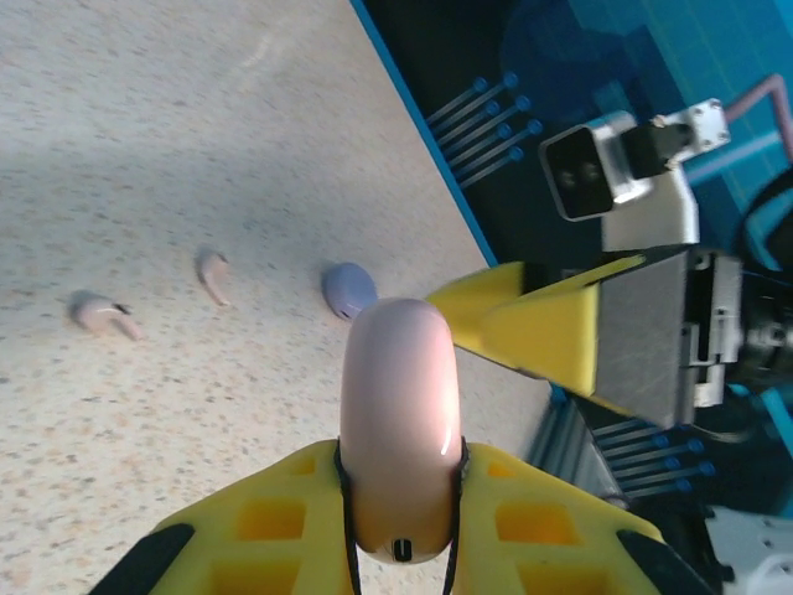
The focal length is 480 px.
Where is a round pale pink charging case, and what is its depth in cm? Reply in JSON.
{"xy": [399, 409], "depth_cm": 7.5}
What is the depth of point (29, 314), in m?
0.21
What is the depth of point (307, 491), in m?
0.07
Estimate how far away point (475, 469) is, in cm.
7.8
